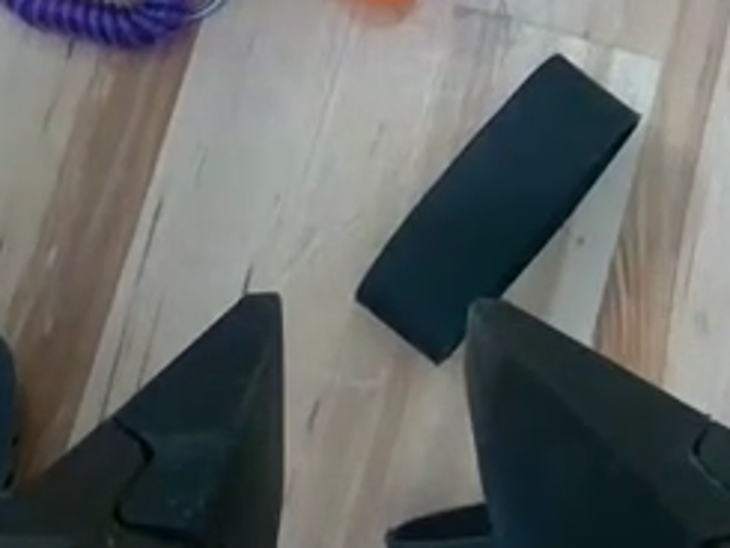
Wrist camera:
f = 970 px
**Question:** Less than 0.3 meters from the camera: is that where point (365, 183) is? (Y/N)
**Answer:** Y

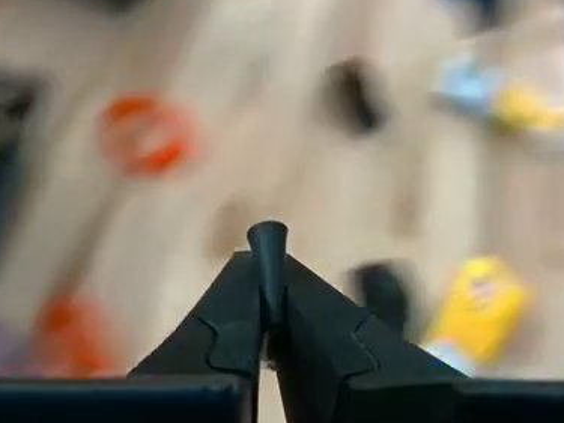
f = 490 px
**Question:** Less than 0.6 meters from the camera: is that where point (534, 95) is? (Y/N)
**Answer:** Y

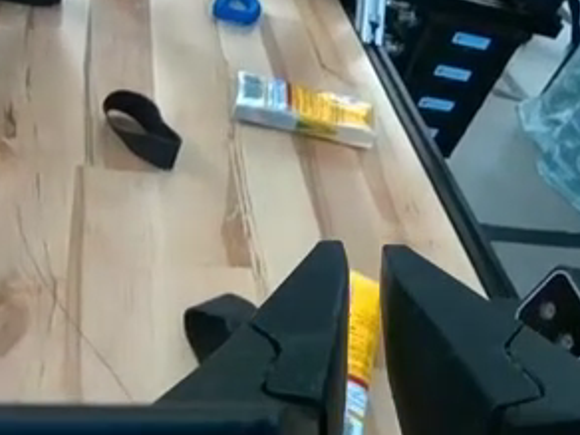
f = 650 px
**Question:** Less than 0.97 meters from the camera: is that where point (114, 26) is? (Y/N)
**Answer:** Y

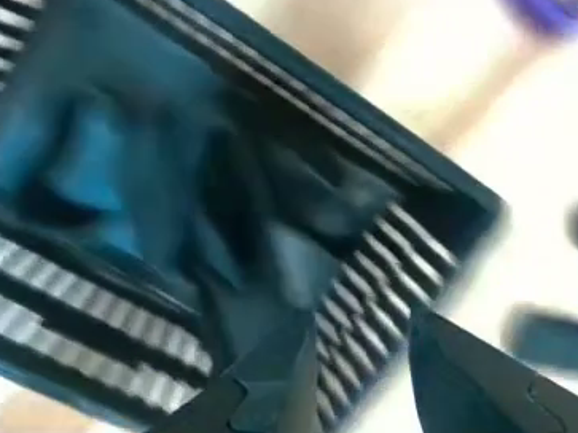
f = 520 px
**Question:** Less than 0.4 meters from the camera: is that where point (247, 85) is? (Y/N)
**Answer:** Y

